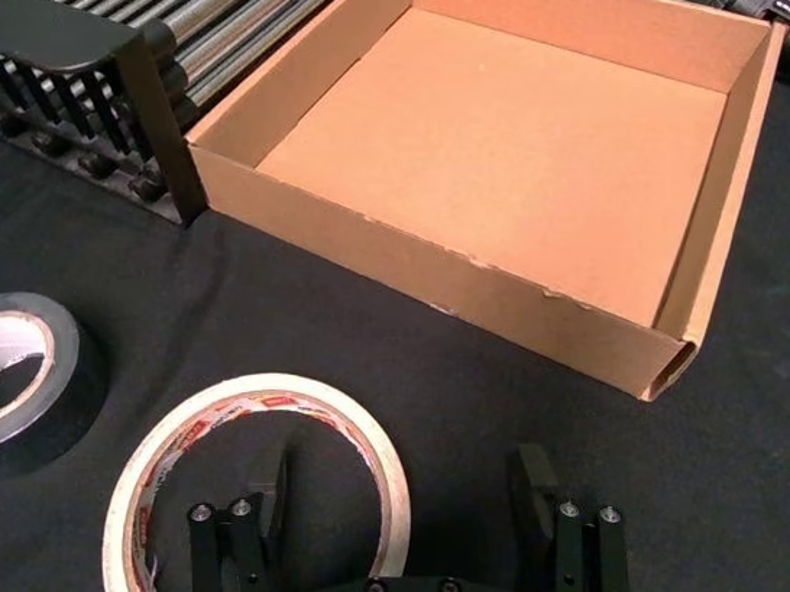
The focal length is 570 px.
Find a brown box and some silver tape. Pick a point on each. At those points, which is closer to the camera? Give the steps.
Brown box: pixel (436, 281), depth ≈ 20.7 cm
Silver tape: pixel (67, 364), depth ≈ 18.5 cm
Compare the depths: 18.5 < 20.7
Closer to the camera: silver tape
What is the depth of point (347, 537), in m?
0.17
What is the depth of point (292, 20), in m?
0.27
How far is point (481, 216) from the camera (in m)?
0.25
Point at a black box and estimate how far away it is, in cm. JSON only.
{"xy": [49, 32], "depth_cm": 18.6}
